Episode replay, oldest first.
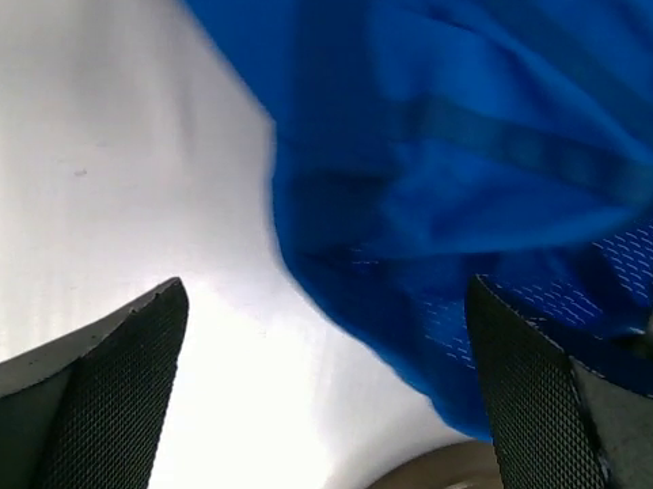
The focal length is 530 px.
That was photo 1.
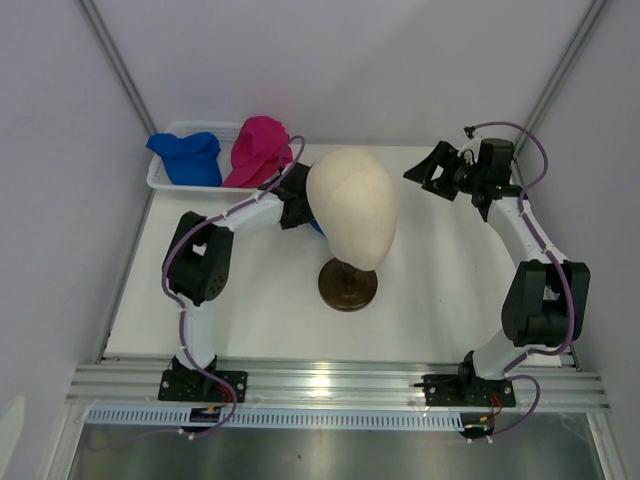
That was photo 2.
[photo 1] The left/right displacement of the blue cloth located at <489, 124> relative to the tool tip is five centimetres right.
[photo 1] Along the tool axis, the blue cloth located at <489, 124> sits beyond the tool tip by five centimetres.
